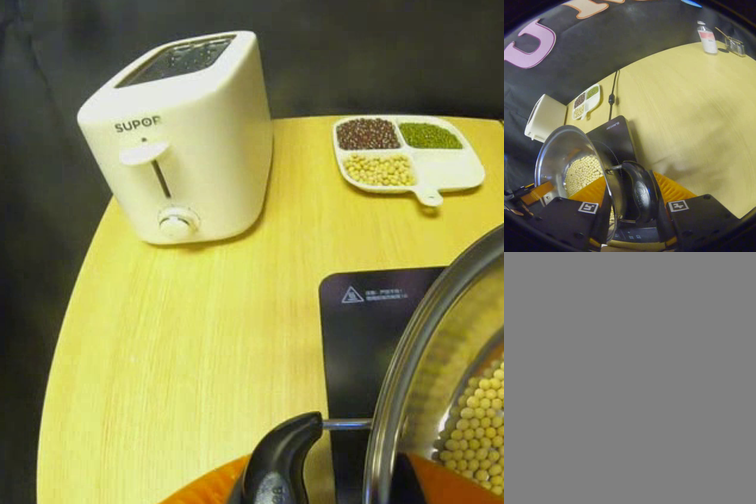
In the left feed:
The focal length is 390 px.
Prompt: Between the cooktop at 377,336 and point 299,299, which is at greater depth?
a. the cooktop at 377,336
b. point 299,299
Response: b

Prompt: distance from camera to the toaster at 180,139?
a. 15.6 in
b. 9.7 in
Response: b

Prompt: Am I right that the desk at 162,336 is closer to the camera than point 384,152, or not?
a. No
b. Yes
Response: b

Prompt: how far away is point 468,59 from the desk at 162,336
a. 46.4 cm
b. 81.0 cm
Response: a

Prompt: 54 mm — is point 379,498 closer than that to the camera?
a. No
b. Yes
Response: a

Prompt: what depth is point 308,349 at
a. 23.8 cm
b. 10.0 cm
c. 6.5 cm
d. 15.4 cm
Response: a

